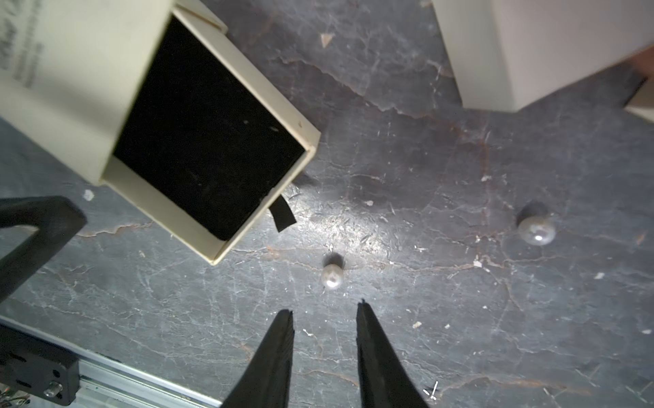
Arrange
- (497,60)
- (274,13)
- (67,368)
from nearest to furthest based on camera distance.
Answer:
(497,60), (274,13), (67,368)

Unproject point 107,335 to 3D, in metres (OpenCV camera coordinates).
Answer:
(-0.179, 0.108, 0.192)

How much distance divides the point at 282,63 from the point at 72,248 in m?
0.19

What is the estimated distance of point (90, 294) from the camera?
175 mm

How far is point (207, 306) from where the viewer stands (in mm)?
166

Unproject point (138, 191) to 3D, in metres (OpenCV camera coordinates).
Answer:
(-0.084, -0.002, 0.105)

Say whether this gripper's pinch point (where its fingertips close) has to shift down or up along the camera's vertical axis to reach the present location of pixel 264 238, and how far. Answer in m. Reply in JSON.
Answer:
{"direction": "up", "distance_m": 0.027}

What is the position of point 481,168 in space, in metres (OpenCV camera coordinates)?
(0.079, -0.014, 0.113)

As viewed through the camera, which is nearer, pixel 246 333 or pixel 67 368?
pixel 246 333

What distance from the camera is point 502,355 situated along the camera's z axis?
154 mm

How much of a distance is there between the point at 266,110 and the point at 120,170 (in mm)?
74

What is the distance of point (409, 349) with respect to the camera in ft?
0.53

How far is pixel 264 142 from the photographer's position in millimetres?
102

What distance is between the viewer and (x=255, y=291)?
15.7cm

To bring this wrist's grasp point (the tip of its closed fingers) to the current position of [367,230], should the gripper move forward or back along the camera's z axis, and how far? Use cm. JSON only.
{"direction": "forward", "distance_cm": 3.6}

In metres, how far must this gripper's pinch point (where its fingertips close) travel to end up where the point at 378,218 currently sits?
0.06

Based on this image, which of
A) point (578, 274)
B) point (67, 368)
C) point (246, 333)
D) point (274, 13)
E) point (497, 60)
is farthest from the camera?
point (67, 368)

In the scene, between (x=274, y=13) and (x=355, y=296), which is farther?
(x=355, y=296)

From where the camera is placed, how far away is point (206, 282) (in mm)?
158

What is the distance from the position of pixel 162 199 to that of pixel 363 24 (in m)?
0.12

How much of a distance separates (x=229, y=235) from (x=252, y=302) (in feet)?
0.22

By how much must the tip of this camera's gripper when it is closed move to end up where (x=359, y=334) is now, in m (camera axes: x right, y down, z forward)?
(0.015, 0.004, 0.003)

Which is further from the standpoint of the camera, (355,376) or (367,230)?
(355,376)

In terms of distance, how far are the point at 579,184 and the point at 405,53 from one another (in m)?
0.10

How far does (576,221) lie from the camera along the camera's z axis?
0.12 meters

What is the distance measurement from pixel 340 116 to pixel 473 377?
193 mm

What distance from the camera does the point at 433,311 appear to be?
147mm
